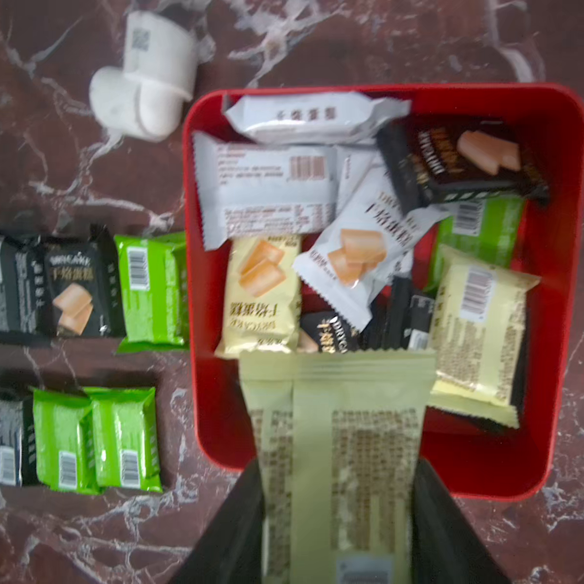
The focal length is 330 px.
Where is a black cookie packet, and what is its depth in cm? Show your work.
Location: (82, 272)
Edge pixels: (78, 239), (89, 337)
Span in pixels = √((89 - 78)² + (337 - 239)²) = 99 px
Actual span ≈ 6.3 cm
Distance = focal length × actual span / span in pixels = 330 × 6.3 / 99 = 21.0 cm
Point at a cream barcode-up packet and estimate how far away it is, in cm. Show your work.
Location: (478, 321)
Edge pixels: (431, 329), (521, 342)
Span in pixels = √((521 - 431)² + (342 - 329)²) = 91 px
Actual span ≈ 4.5 cm
Distance = focal length × actual span / span in pixels = 330 × 4.5 / 91 = 16.3 cm
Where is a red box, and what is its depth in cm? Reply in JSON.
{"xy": [495, 467], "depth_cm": 18.5}
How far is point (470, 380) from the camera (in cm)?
16.4
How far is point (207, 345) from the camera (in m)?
0.19
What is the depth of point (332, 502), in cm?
7.2
